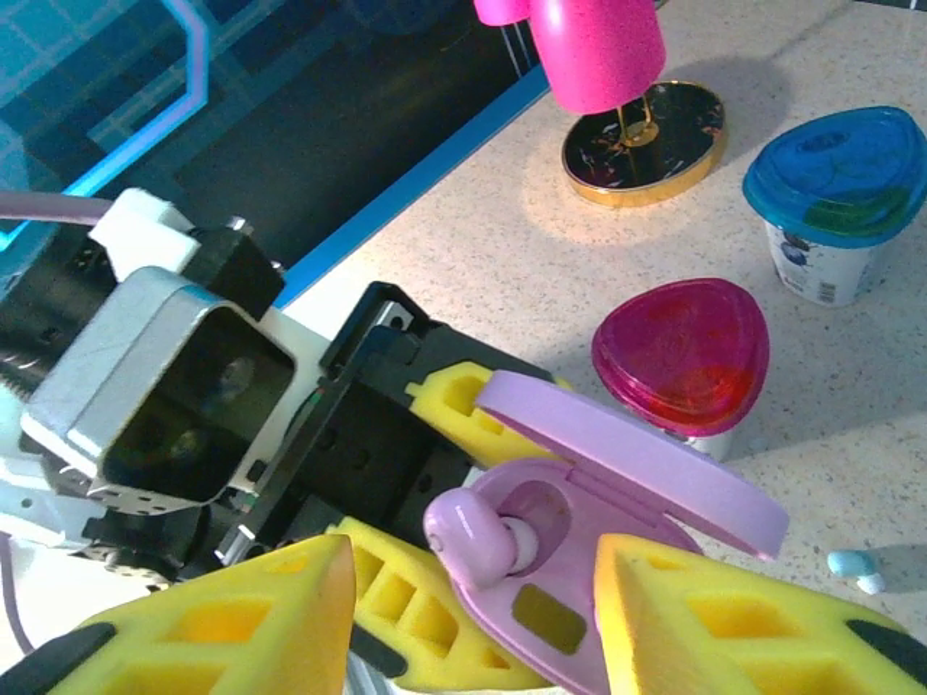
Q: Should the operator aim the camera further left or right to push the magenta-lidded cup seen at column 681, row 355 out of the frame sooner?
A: left
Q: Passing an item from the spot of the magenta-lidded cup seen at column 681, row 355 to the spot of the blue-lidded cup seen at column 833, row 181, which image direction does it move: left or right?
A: right
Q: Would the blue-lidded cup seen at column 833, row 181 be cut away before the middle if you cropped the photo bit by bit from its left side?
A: no
